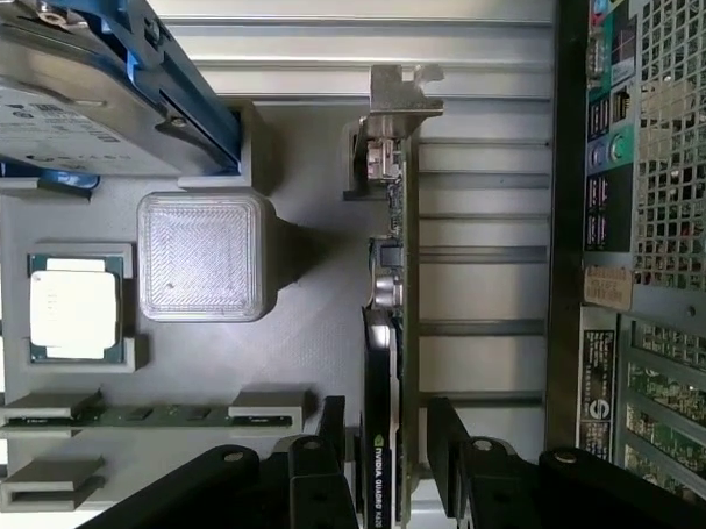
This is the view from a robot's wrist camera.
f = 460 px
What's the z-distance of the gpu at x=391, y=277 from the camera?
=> 16.9 centimeters
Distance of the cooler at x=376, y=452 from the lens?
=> 16.7 centimeters
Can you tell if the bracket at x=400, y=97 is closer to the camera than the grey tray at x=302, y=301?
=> yep
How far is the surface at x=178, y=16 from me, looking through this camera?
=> 23.9 centimeters
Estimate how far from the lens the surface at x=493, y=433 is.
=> 24.8 centimeters
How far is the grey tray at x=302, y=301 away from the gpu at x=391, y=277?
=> 8.2 centimeters
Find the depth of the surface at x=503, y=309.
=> 24.5 centimeters
